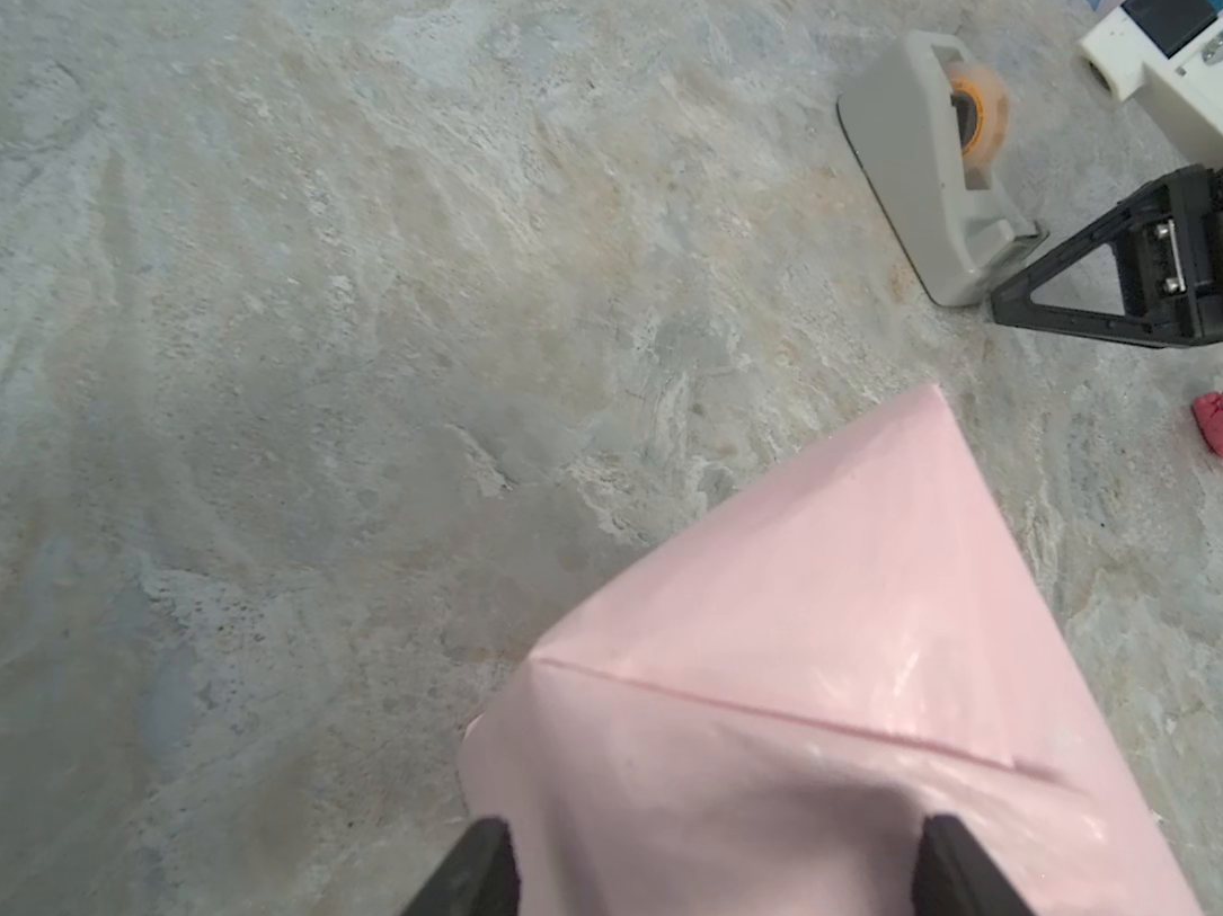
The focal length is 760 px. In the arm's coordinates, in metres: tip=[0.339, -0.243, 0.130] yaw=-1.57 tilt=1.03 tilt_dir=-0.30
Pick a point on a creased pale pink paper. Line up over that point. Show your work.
Creased pale pink paper: pixel (817, 677)
Spot straight below the gripper: (715, 859)
Offset right in the picture ≈ 0.011 m
Offset up in the picture ≈ 0.020 m
Picture right, in the arm's axes = (cos(yaw), sin(yaw)) = (cos(-1.57), sin(-1.57)) = (0.001, -1.000)
Picture up, in the arm's axes = (-sin(yaw), cos(yaw)) = (1.000, 0.001)
Move = offset right * picture right + offset up * picture up = 0.011 * (0.001, -1.000) + 0.020 * (1.000, 0.001) = (0.020, -0.011) m
Target = tip + move = (0.339, -0.243) + (0.020, -0.011) = (0.359, -0.254) m
Length of the move = sqrt(0.020^2 + (-0.011)^2) = 0.023 m
Lined up before moving (within 0.02 m)? 0.023 >= 0.02, so no
